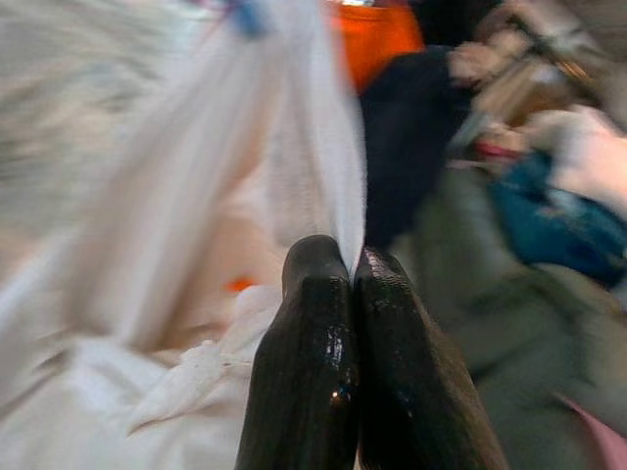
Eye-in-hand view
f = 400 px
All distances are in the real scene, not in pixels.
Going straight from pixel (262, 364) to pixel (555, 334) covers 114.7cm.
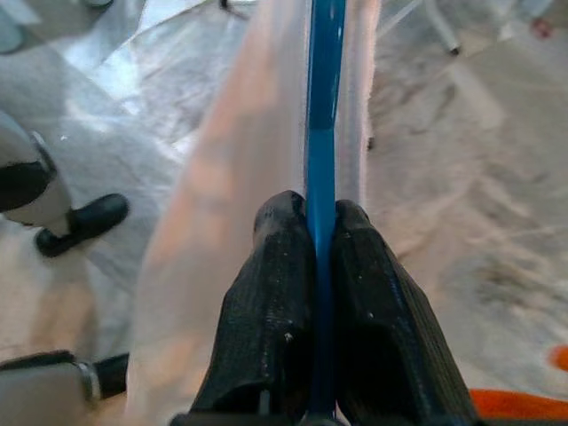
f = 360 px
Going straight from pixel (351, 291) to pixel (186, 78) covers 102.5cm.
